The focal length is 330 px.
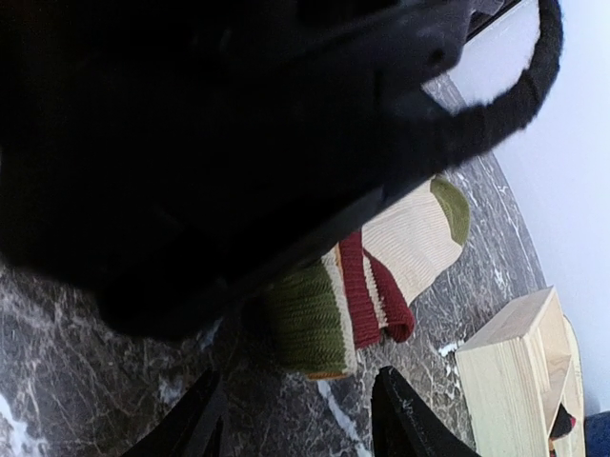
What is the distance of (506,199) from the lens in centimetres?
42.9

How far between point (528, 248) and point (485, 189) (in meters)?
0.150

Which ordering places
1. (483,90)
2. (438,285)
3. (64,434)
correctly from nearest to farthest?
(64,434) < (438,285) < (483,90)

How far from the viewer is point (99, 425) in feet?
0.250

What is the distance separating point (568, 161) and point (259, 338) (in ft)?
1.867

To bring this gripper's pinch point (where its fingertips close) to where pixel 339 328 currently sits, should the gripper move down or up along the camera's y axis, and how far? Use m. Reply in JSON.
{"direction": "up", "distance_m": 0.018}

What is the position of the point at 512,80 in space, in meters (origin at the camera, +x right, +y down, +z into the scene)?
(0.398, -0.273, 0.468)

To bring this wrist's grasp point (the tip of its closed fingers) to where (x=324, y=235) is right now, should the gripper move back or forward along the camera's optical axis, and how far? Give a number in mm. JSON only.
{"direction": "back", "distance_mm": 46}

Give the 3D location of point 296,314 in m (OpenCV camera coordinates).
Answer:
(0.000, 0.030, 0.111)

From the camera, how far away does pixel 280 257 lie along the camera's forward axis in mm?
45

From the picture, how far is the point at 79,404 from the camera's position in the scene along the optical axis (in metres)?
0.076

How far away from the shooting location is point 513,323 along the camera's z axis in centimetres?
19.5

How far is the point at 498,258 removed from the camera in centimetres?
31.2

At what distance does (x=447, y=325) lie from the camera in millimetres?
202

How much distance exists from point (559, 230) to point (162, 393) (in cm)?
59.3

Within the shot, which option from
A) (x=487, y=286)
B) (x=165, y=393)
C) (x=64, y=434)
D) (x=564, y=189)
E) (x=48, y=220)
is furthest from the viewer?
(x=564, y=189)

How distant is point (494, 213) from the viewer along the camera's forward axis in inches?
14.10

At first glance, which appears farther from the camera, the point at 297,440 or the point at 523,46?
the point at 523,46

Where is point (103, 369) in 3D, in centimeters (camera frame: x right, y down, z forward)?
(-6.1, 4.5, 8.5)

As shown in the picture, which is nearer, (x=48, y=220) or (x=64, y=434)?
(x=48, y=220)

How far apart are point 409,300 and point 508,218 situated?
0.327 m

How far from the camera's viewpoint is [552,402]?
0.174 meters

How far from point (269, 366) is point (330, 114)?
0.365 feet

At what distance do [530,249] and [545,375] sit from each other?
0.293 meters

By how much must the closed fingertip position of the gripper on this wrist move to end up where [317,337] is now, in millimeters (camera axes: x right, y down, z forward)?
(7, -15, 11)

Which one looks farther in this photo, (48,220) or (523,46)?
(523,46)

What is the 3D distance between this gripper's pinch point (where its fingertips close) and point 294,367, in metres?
0.013
